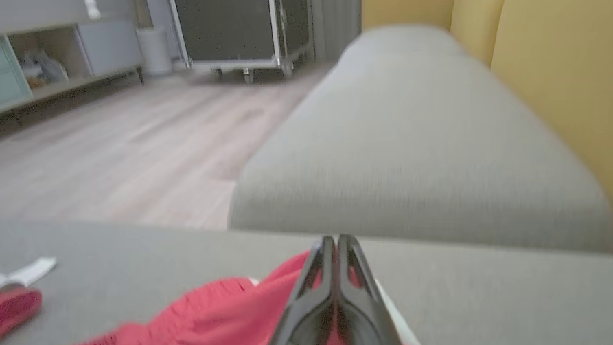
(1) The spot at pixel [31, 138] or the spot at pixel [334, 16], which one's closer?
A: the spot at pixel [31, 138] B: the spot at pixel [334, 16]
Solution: A
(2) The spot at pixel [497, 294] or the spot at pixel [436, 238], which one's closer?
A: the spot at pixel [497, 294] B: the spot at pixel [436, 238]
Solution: A
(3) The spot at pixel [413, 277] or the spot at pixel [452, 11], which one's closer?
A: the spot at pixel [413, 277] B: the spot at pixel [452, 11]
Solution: A
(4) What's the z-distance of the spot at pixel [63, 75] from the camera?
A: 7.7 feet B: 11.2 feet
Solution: A
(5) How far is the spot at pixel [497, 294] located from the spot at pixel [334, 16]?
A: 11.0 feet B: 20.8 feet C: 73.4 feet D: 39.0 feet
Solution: A
